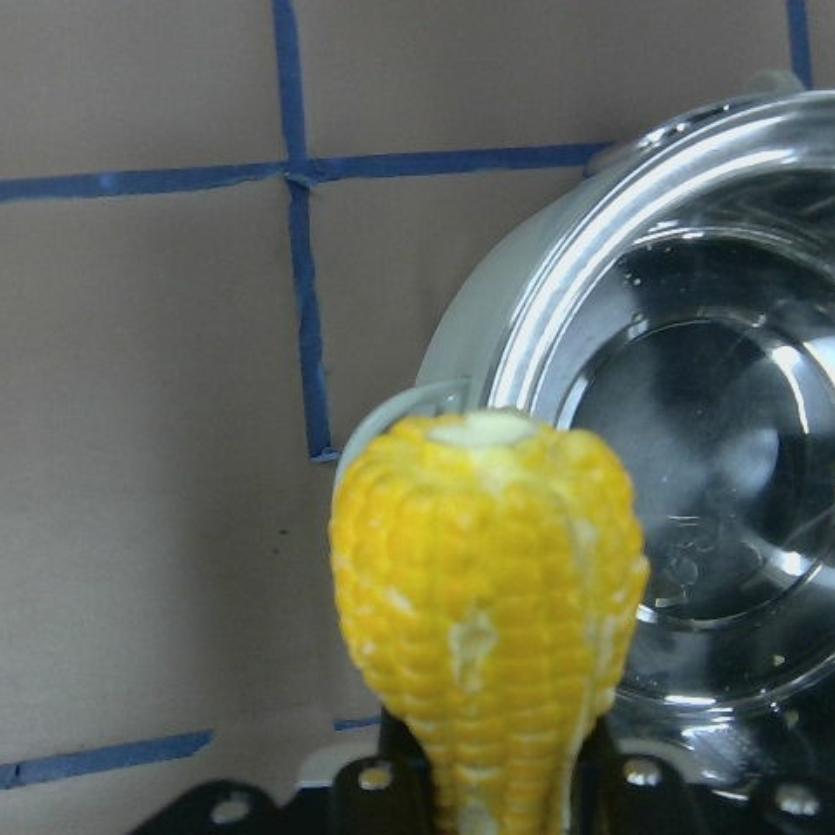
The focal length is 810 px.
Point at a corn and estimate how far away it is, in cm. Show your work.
Pixel: (491, 566)
Edges: (345, 637), (633, 612)
Size in pixels = sqrt((633 - 345)^2 + (637 - 612)^2) = 289 px
Actual size ≈ 4.8 cm
Depth = focal length * actual size / size in pixels = 810 * 4.8 / 289 = 13.5 cm
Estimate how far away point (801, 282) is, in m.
0.332
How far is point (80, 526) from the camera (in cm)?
34.1
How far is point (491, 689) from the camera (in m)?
0.125
